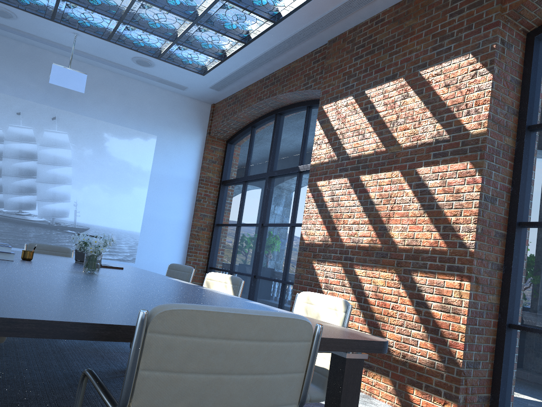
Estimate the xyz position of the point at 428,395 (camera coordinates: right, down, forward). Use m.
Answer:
(1.28, 1.40, 3.81)

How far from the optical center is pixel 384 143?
4.77 m

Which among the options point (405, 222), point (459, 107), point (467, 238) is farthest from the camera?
point (405, 222)

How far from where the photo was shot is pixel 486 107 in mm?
3815

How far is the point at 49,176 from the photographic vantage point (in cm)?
770

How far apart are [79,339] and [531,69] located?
13.6 ft

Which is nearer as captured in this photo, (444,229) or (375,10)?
(444,229)

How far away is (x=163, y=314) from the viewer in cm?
115

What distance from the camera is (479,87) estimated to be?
3.91 meters

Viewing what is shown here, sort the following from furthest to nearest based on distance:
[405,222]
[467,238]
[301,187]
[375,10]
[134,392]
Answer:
1. [301,187]
2. [375,10]
3. [405,222]
4. [467,238]
5. [134,392]

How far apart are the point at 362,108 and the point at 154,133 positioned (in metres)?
4.66

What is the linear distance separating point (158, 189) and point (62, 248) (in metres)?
3.15

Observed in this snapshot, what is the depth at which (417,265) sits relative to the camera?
413 centimetres

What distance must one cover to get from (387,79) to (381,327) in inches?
100

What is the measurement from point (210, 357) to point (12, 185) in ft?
24.3

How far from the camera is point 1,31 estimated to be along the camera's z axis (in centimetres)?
721

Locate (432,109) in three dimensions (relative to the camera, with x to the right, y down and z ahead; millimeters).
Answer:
(1481, -1035, 4309)

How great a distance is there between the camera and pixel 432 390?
3.78 metres

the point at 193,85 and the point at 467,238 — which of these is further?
the point at 193,85

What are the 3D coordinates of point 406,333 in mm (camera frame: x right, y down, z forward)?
(1190, 970, 4110)

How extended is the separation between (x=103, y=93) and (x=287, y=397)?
25.9ft

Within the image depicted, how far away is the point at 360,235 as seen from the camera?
484 cm
